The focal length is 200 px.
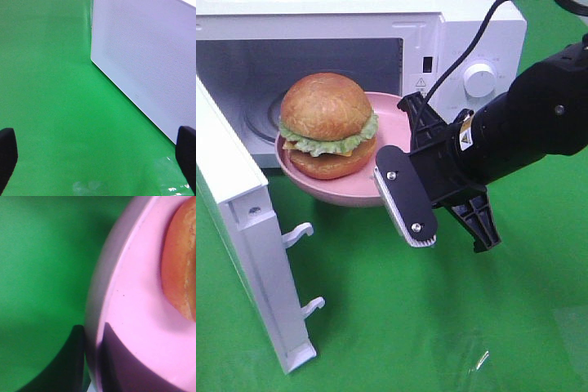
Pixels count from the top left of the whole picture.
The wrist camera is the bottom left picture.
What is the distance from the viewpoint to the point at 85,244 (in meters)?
0.223

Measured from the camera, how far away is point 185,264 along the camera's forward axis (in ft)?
0.467

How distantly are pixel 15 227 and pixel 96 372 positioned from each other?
13.9 centimetres

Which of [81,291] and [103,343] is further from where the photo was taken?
[81,291]

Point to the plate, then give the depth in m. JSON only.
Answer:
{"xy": [140, 318], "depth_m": 0.152}

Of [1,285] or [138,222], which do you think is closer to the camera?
[138,222]

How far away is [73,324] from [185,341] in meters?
0.118

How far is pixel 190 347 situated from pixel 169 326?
0.035 m

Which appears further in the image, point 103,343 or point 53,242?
point 53,242

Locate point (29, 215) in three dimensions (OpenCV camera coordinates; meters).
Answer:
(-0.061, -0.070, 0.178)

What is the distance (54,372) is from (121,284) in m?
0.077

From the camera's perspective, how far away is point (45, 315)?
21.2cm

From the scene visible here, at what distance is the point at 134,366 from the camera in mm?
80

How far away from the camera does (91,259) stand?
0.234m

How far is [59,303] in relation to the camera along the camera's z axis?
221mm

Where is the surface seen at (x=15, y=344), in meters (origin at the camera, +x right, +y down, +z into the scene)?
(-0.081, 0.049, 0.199)

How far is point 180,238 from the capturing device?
142 millimetres

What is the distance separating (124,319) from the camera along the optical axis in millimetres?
140
